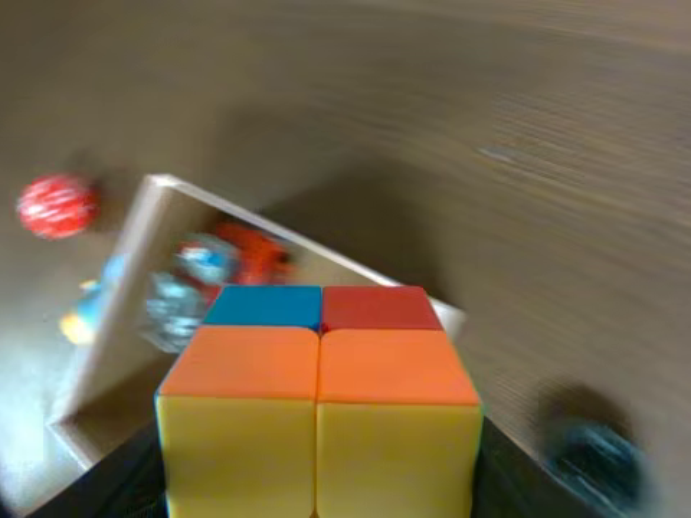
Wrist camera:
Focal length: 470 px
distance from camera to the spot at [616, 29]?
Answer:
29.3 cm
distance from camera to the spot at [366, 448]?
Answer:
7.4 cm
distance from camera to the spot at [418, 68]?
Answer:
34.3 cm
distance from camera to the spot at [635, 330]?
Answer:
26.4 cm
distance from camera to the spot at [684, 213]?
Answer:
26.4 cm
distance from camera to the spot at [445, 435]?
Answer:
7.4 cm
